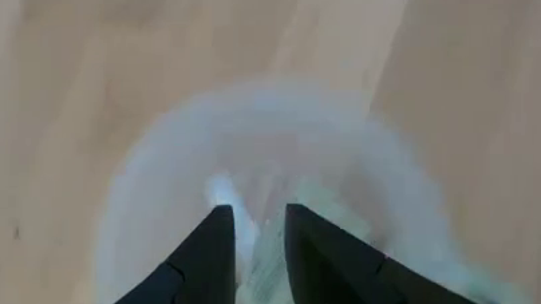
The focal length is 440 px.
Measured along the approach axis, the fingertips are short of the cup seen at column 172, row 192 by 3.3 inches.
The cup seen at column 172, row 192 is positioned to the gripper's left.
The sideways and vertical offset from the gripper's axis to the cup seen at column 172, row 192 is 1.2 inches to the left and 1.4 inches down.
